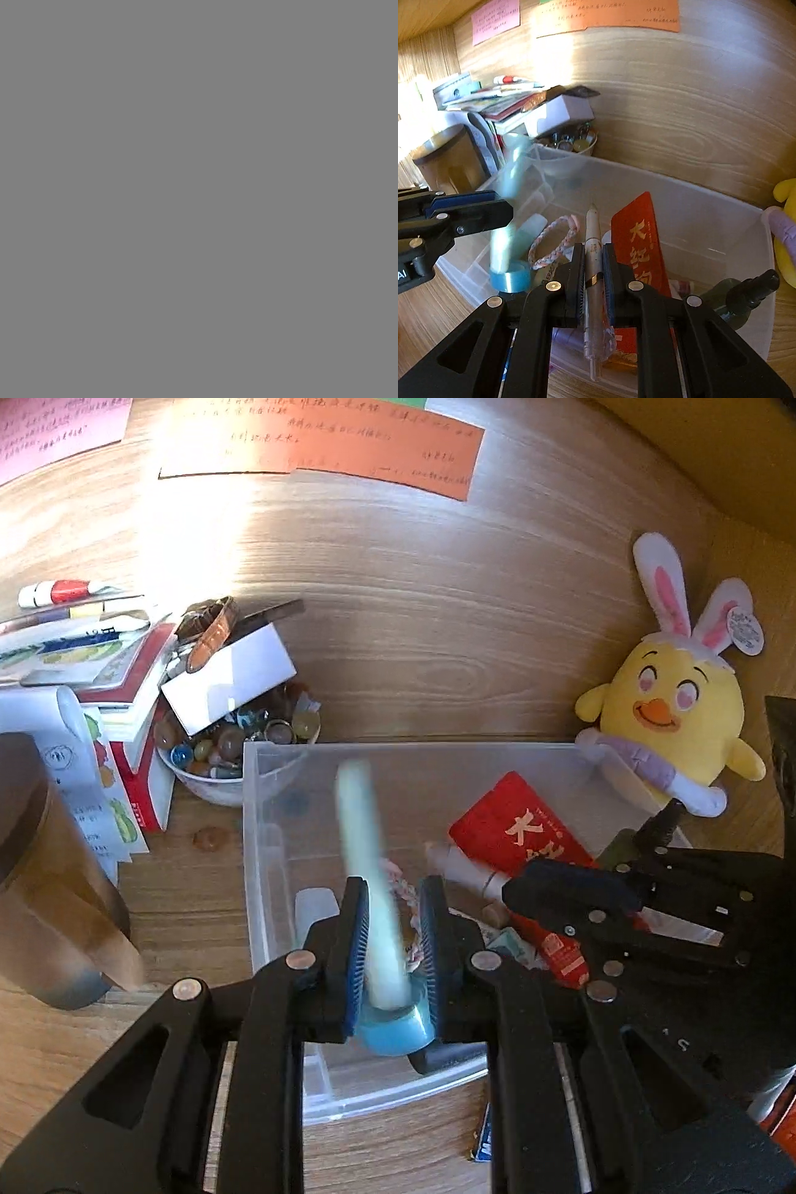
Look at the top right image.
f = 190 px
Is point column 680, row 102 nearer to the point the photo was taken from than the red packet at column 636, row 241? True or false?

False.

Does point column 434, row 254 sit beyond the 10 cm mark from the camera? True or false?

False.

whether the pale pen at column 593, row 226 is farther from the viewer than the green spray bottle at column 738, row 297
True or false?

True.

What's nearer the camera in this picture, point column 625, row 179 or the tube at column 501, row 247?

tube at column 501, row 247

